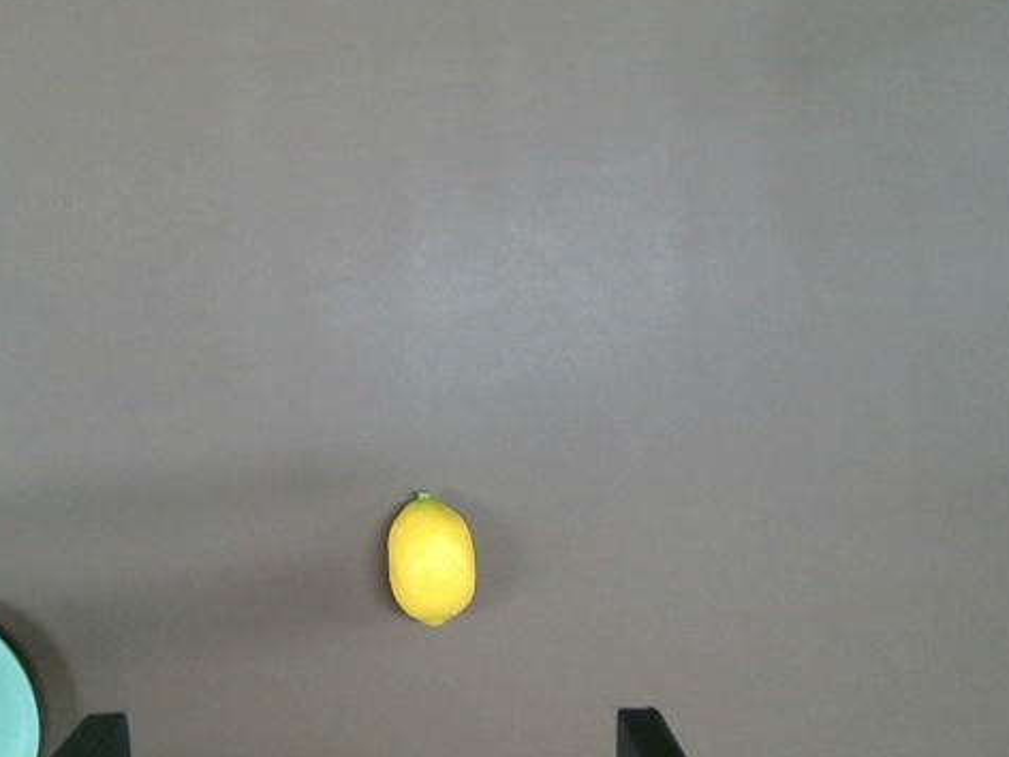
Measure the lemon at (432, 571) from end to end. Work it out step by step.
True size ≈ 9.1 cm
Edge pixels: (426, 492), (436, 624)
Apparent size = sqrt((436 - 426)^2 + (624 - 492)^2) = 132 px
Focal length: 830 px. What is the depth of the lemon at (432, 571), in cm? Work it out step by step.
Distance = focal length * true size / apparent size = 830 * 9.1 / 132 = 57.2 cm
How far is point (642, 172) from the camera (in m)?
0.597
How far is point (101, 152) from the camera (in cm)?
58.1
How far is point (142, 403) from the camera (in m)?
0.595
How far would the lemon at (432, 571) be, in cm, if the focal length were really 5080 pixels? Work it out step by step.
Distance = focal length * true size / apparent size = 5080 * 9.1 / 132 = 350.2 cm
